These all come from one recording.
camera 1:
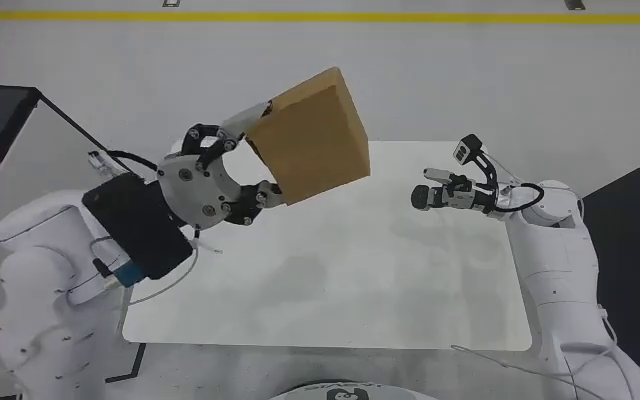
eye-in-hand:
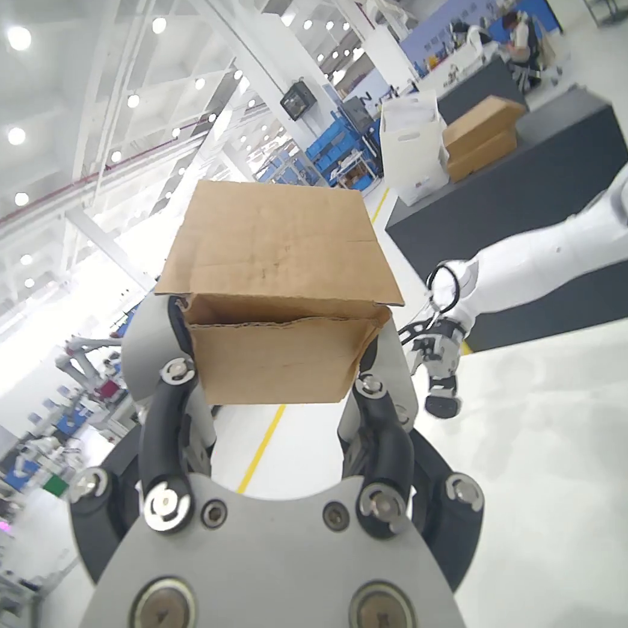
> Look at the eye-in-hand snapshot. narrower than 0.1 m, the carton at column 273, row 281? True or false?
True
